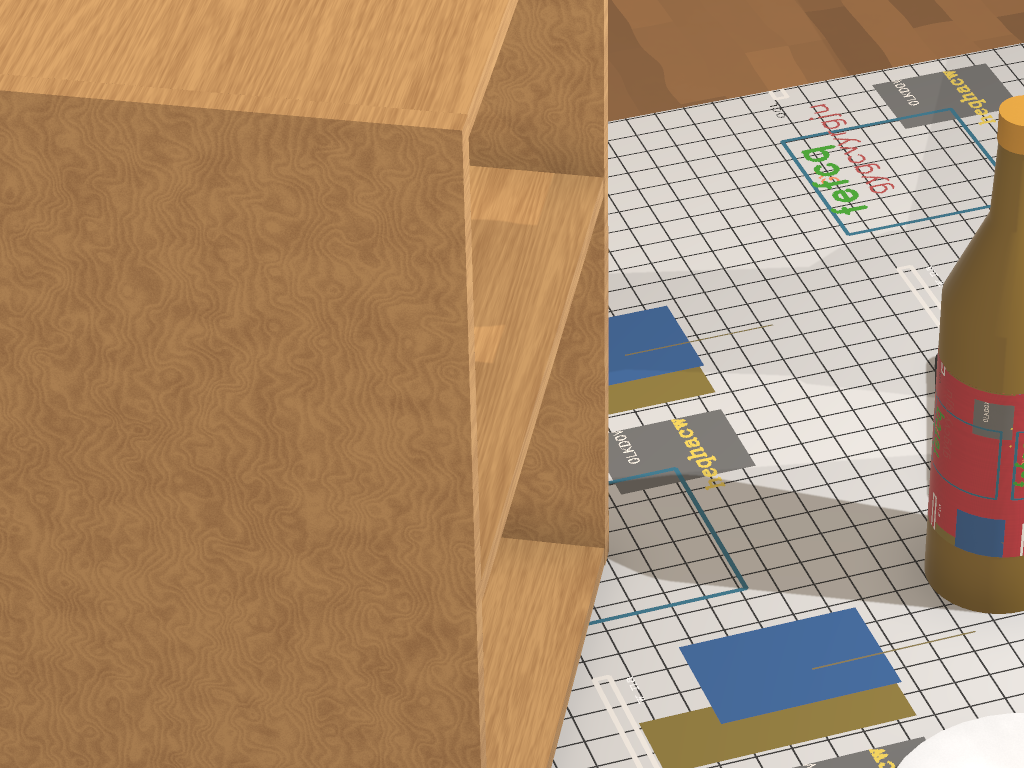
Which is closer to the camera if you compare the spot at pixel (996, 575) and the spot at pixel (4, 149)? the spot at pixel (4, 149)
What's the range from the camera to the spot at pixel (601, 295)? 6.4 ft
If I'm looking through this camera, how far away is the spot at pixel (950, 395)? 6.4 ft
Along the viewing direction, how far away is the spot at pixel (921, 304)? 7.4 ft
In this picture, how far from the camera is the spot at pixel (552, 645)? 6.5 ft
How far off is the spot at pixel (346, 654) from whoever took this picture? 5.5 ft
